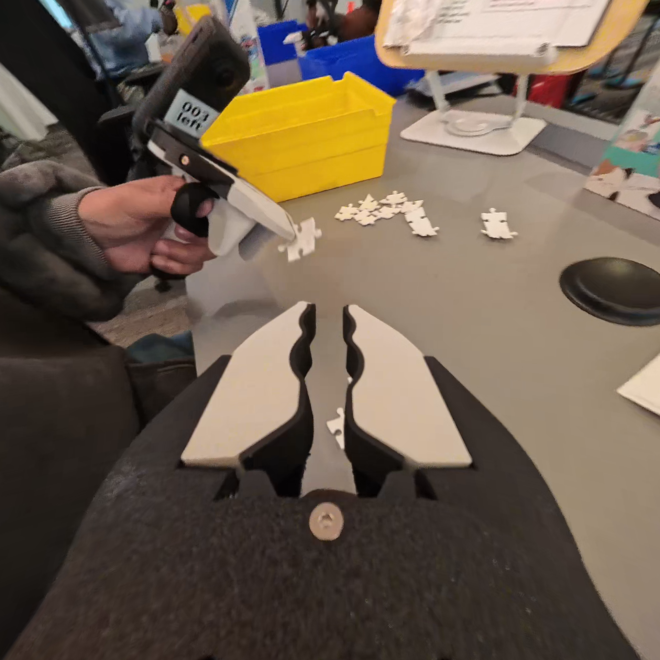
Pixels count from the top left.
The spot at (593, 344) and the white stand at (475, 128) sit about 19 inches from each other.
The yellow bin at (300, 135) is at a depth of 15 inches.
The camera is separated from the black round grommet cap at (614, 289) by 10 inches.
